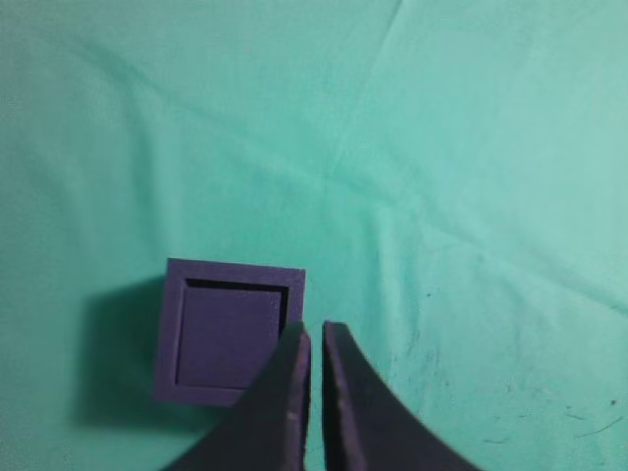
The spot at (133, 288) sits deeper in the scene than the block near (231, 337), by 75mm.
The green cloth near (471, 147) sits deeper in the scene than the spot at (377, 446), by 302mm.
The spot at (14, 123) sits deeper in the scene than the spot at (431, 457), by 294mm.
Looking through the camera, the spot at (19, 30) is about 367mm away.
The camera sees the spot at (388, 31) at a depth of 377mm.
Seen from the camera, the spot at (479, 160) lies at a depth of 369mm.
